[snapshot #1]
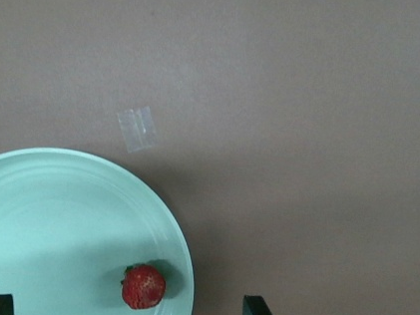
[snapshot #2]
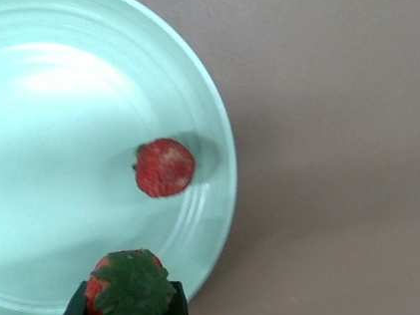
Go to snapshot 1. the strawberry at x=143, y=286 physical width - 0.03 m.
